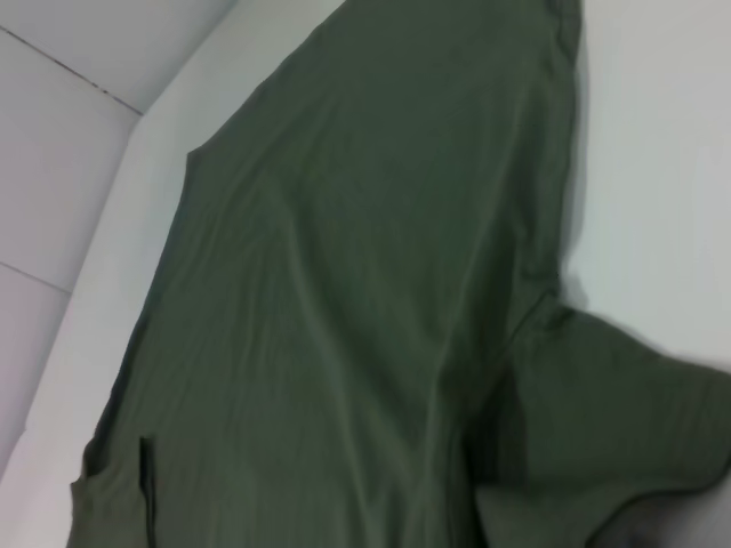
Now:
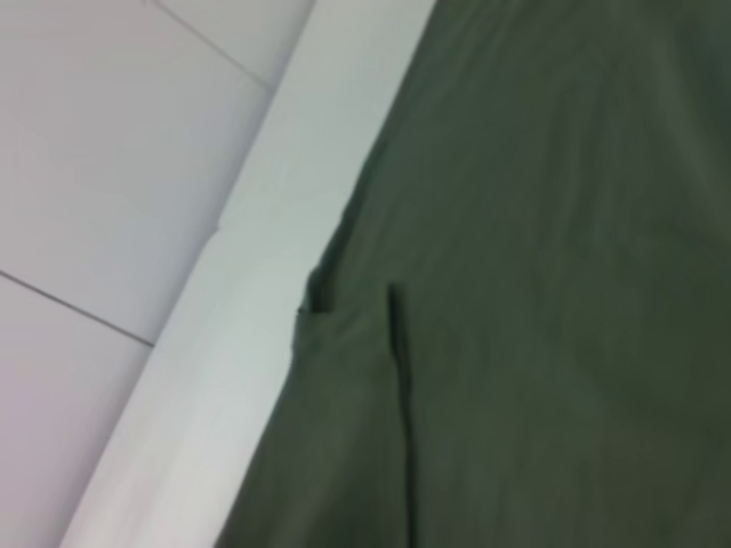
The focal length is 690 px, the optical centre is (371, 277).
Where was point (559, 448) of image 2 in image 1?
[235, 523]
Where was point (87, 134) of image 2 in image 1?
out of view
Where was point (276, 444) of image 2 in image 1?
out of view
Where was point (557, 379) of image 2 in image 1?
[236, 473]
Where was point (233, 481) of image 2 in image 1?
out of view
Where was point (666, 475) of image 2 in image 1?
[285, 516]
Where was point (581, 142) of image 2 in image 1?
[254, 298]
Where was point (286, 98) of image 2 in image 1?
[79, 298]
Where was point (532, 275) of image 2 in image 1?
[227, 402]
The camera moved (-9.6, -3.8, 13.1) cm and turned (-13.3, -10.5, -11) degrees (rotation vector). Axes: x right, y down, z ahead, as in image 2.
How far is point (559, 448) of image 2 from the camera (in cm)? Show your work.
Same point in image 1: (235, 523)
Lens distortion: small
Without the rotation = (235, 523) rotated by (13.3, 10.5, 11) degrees = (340, 334)
Shift in x = 340 - 559 = -219 px
Pixels from centre = 340 - 371 = -31 px
Depth = (focal length * move right - pixels from centre * move ahead) / shift = (690 * (-9.6) - (-31) * 13.1) / (-219) = (-6624 - (-406.1)) / (-219) = -6217.9 / (-219) = 28.4 cm
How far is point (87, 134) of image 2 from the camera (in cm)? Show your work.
Same point in image 1: out of view, so can't triangulate
Depth by eye ~ 81.9 cm
